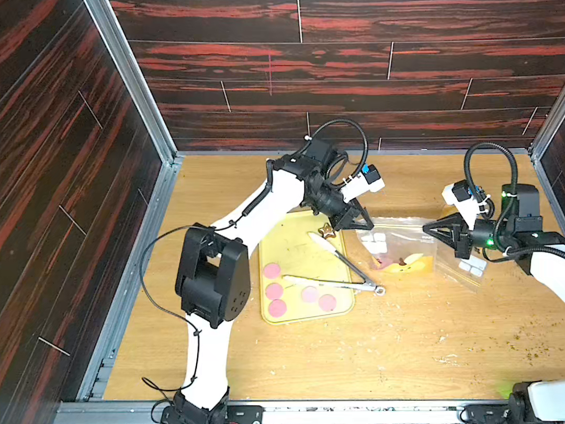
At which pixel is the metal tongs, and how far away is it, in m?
(364, 284), 0.912 m
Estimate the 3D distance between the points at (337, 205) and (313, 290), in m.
0.267
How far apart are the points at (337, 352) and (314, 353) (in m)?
0.052
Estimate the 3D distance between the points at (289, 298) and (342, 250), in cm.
17.9
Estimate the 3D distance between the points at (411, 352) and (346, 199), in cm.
37.1
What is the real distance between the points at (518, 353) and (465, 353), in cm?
11.6
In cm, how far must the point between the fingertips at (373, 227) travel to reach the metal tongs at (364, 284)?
15.5
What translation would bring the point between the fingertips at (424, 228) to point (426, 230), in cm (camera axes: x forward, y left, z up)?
-0.5, -0.3, -0.3
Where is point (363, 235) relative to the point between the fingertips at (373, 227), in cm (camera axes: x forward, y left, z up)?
0.3, 2.2, -1.7
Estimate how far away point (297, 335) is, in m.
0.865
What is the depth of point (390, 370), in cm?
82.1
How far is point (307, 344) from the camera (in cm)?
85.8
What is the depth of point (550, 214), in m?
1.085
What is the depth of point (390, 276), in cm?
93.4
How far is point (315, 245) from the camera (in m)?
0.992
